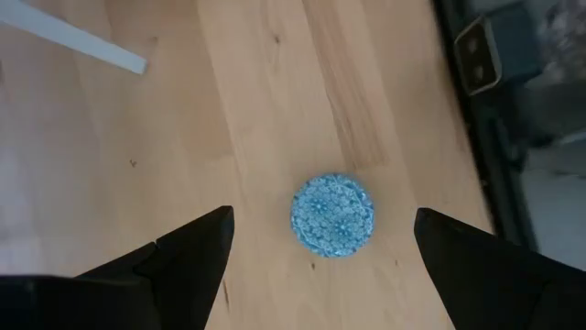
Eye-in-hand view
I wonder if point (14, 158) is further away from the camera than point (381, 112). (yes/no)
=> Yes.
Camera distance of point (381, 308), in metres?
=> Approximately 0.250 metres.
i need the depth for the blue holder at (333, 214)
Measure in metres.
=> Approximately 0.216 metres.
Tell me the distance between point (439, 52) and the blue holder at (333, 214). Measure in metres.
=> Approximately 0.156 metres.
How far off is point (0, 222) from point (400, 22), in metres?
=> Approximately 0.459 metres.
